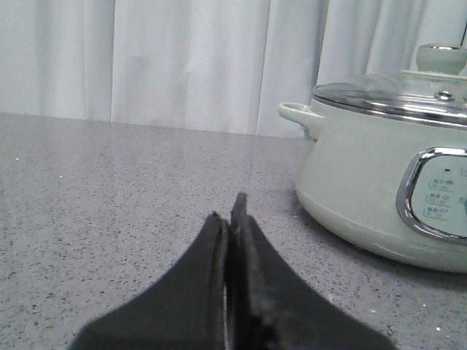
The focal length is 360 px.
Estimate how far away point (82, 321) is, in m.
0.227
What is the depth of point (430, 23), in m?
0.694
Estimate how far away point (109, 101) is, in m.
0.756
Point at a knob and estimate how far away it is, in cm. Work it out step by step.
Pixel: (441, 57)
Edges: (440, 73), (442, 45)
Apparent size = sqrt((442 - 440)^2 + (73 - 45)^2) = 28 px
Physical size ≈ 2.7 cm
Depth = focal length * physical size / apparent size = 360 * 2.7 / 28 = 34.7 cm
